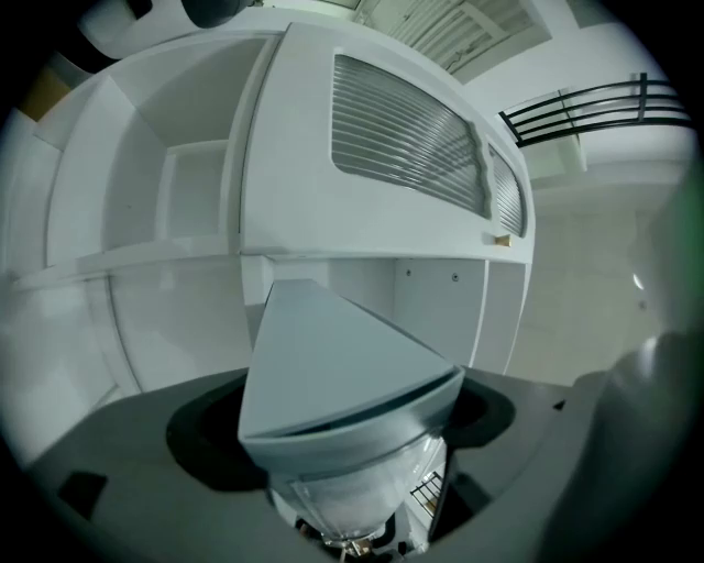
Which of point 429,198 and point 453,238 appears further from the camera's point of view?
point 453,238

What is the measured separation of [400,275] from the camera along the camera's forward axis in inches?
17.36

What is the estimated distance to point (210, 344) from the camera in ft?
0.978

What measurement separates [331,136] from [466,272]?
0.961 feet

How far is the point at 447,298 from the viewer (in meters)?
0.310

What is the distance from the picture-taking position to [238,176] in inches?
3.73

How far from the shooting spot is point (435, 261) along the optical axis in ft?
1.089

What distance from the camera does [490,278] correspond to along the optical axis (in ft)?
1.565

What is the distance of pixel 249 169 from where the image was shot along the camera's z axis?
0.284 ft

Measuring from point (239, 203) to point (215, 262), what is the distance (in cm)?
27.6

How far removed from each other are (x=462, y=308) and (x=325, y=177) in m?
0.311

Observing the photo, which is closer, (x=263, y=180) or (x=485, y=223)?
(x=263, y=180)

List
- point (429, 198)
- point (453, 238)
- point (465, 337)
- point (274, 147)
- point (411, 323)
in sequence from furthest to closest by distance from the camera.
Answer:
point (411, 323) > point (465, 337) > point (453, 238) > point (429, 198) > point (274, 147)

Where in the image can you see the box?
(331, 375)

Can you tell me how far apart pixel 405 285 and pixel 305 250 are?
36.3 centimetres

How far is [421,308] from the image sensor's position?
378mm

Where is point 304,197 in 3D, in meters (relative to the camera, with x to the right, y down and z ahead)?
(-0.032, -0.059, 0.103)

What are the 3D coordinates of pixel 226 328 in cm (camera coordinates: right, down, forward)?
(-27.5, 9.7, 31.0)
